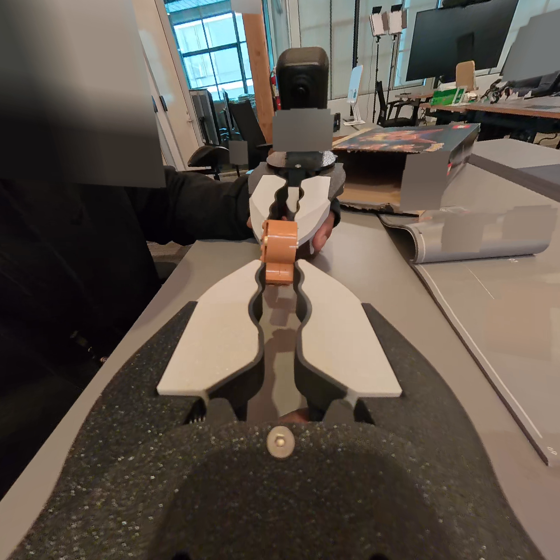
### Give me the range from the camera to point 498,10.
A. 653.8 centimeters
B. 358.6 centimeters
B

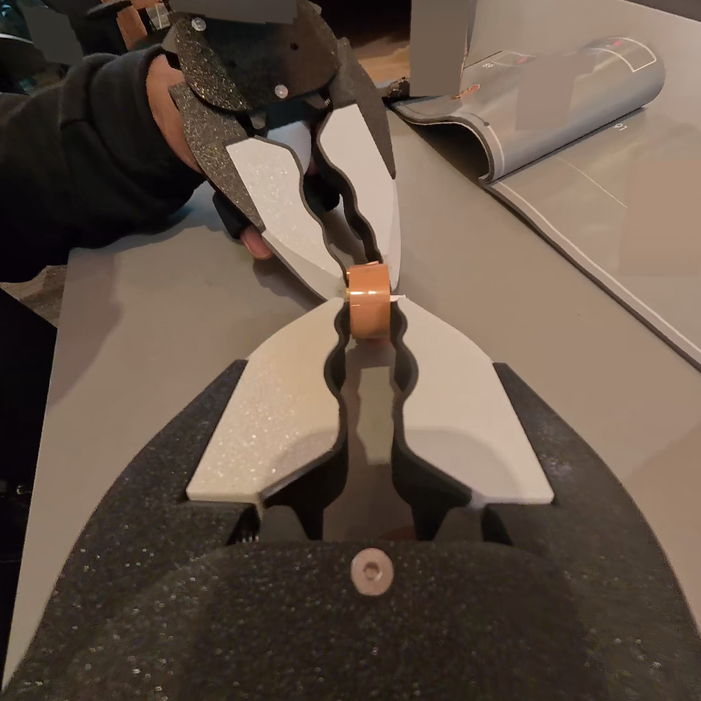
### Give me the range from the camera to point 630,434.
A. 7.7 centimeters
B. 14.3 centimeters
B

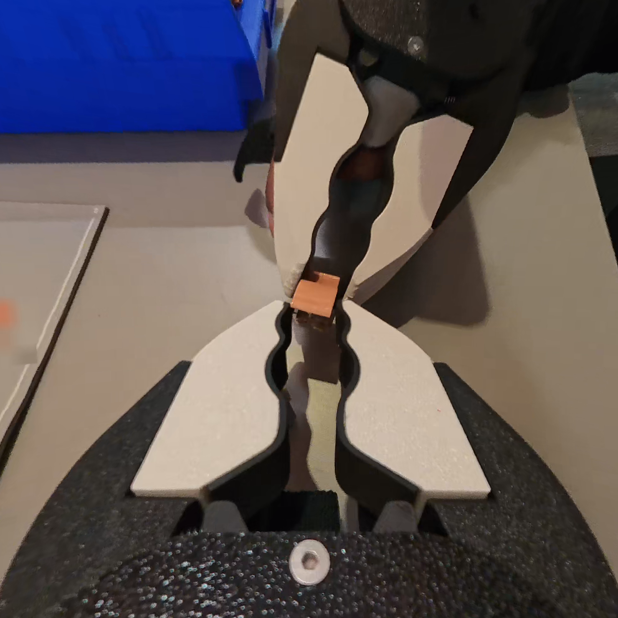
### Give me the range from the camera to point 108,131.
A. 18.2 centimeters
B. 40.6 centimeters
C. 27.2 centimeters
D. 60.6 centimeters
C

